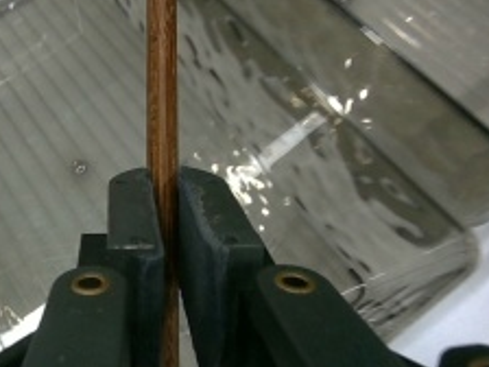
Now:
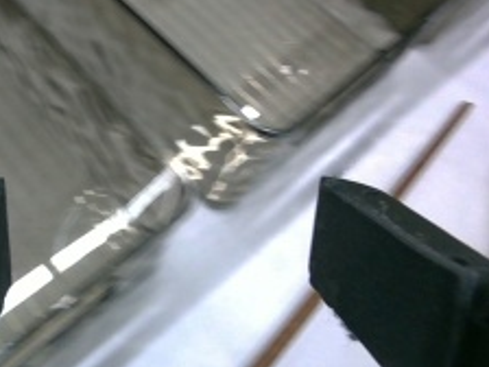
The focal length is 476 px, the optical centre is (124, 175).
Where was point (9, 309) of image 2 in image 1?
hidden
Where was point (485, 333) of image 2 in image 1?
on the gripper
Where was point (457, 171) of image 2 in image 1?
out of view
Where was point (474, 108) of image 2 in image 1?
out of view
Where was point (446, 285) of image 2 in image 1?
on the gripper
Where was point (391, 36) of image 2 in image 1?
out of view
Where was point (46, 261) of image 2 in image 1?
hidden
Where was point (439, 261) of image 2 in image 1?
on the gripper
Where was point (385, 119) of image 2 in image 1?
out of view
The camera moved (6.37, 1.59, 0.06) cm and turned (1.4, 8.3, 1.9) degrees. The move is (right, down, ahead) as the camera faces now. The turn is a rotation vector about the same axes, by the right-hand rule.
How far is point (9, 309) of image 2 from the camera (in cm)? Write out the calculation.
Same point in image 1: hidden, so can't triangulate
Depth by eye ≈ 20.6 cm
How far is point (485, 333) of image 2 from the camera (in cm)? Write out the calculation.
Same point in image 1: it moves with the camera, so can't triangulate
Depth by eye ≈ 6.6 cm
